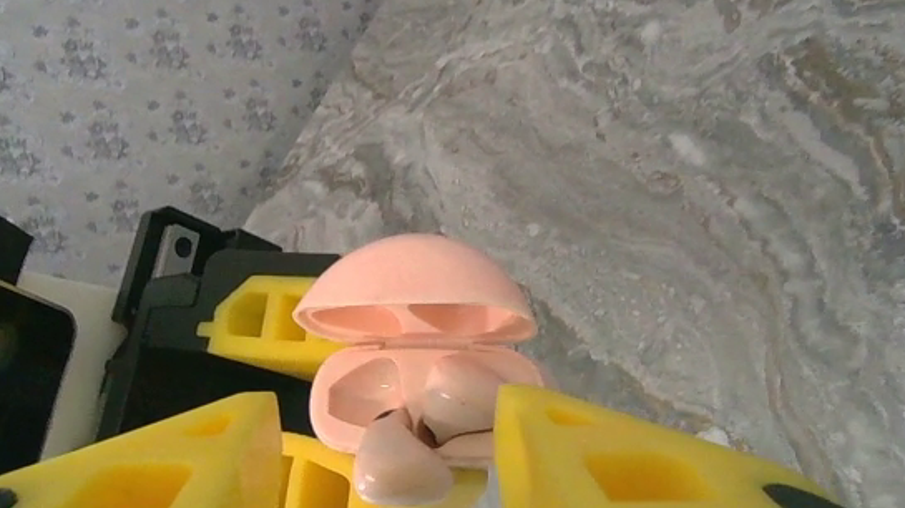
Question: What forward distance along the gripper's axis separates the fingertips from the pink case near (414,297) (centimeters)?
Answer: about 2.3 cm

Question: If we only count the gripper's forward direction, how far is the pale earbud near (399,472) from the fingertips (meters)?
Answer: about 0.006 m

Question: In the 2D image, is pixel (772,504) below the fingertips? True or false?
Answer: true

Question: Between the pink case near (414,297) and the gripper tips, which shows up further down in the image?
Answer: the gripper tips

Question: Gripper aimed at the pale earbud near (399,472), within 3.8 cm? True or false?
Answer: true

